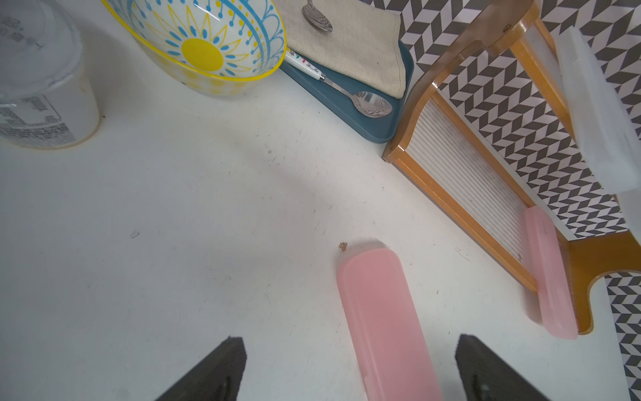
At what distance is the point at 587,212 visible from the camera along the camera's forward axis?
0.560 metres

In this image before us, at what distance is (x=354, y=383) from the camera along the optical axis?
20.4 centimetres

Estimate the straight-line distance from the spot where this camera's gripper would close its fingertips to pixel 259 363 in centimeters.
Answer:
11.5

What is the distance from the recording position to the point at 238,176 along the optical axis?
206mm

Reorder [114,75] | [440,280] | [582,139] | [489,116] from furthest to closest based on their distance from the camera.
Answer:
[489,116], [440,280], [582,139], [114,75]

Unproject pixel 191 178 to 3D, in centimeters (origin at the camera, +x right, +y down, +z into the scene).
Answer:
(-12.3, -2.7, 18.7)

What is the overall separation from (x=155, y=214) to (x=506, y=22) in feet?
1.096

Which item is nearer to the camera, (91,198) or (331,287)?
(91,198)

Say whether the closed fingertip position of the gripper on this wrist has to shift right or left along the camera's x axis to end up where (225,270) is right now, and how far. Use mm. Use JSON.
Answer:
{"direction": "left", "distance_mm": 91}

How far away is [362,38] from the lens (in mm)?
329

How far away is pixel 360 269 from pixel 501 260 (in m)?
0.252

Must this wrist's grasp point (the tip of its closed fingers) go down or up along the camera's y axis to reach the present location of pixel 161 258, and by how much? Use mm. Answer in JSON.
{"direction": "up", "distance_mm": 20}

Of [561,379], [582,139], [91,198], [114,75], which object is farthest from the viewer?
[561,379]

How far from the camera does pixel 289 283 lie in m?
0.202

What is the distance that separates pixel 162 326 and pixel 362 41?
1.266ft

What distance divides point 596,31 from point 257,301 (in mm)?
566

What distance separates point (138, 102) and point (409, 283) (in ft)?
1.018

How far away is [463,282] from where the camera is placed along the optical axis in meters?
0.318

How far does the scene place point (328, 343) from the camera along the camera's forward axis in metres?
0.202

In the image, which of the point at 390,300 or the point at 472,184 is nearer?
the point at 390,300

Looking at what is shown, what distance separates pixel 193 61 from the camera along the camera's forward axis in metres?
0.208

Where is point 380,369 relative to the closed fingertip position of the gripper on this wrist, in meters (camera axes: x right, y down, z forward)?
(0.039, 0.088, 0.119)

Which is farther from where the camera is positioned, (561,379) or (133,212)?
(561,379)

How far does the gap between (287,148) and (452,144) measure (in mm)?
290

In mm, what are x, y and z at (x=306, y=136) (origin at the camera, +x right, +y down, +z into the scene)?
(-36, -83, 257)

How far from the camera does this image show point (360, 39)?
12.83 inches

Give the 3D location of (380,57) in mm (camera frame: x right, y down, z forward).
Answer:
(63, -217, 334)
